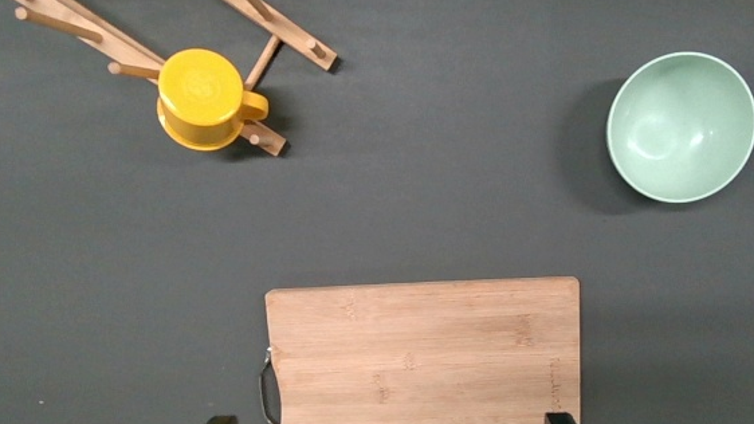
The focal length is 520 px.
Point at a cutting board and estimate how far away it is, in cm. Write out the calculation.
Position in the image: (420, 387)
Edge pixels: (280, 394), (579, 383)
Span in pixels = √((579 − 280)² + (394 − 383)²) = 299 px
True span ≈ 32.3 cm
Distance = focal length × true span ÷ span in pixels = 520 × 32.3 ÷ 299 = 56.2 cm
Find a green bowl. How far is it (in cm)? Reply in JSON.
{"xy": [683, 114], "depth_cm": 50.7}
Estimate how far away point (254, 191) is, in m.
0.548
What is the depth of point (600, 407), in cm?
56.9
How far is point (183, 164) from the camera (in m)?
0.546
